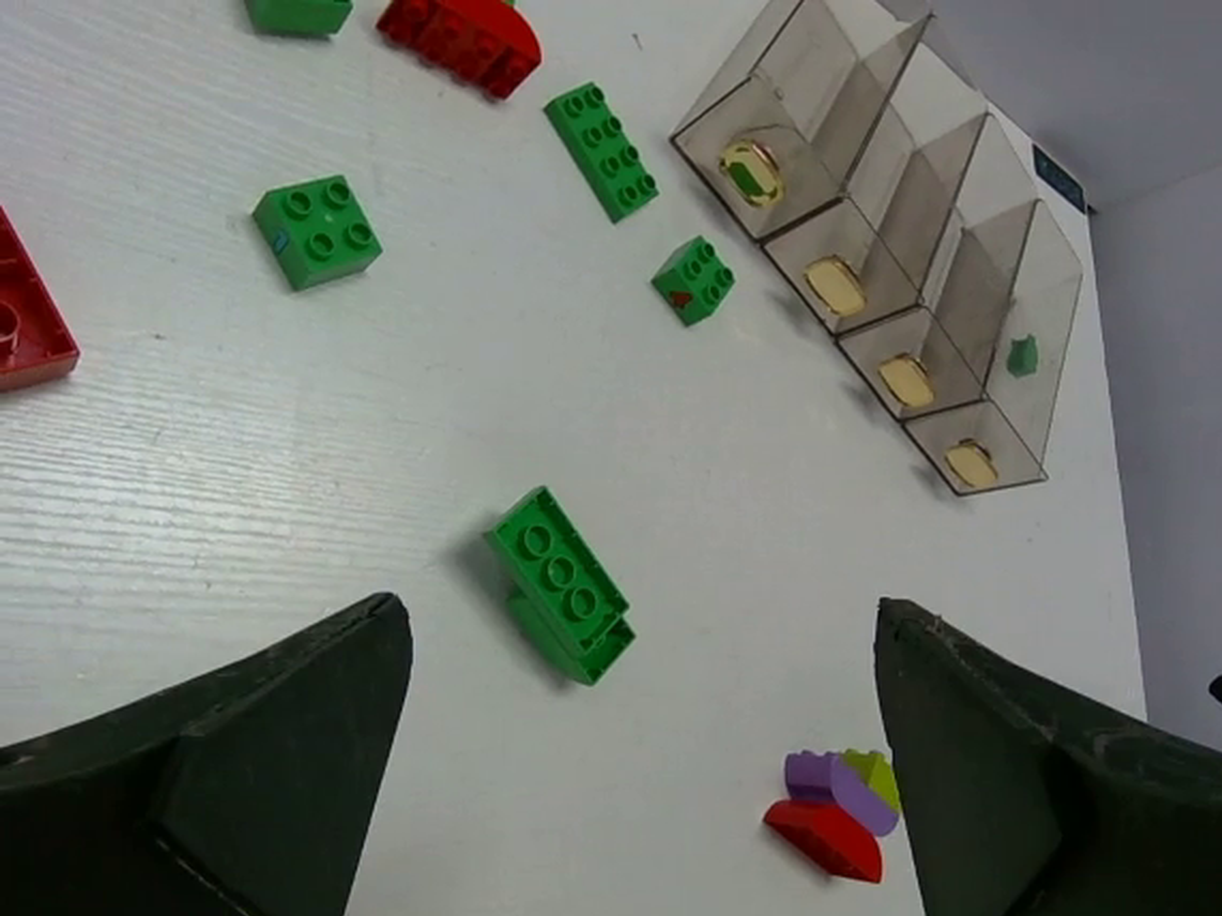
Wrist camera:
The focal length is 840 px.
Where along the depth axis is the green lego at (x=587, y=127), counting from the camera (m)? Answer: roughly 0.407 m
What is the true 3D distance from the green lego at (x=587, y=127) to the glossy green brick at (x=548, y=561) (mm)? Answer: roughly 220 mm
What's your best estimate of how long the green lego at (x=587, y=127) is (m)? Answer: roughly 0.063 m
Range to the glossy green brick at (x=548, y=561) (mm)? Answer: roughly 334 mm
